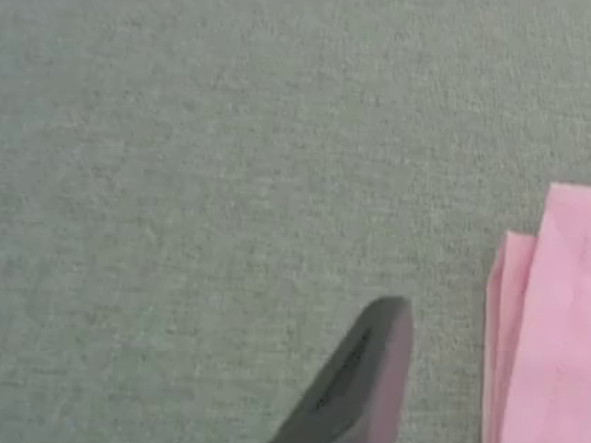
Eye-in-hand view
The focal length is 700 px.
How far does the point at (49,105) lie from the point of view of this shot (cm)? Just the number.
24.6
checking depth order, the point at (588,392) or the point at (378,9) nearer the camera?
point at (588,392)
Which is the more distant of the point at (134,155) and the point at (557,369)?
point at (134,155)
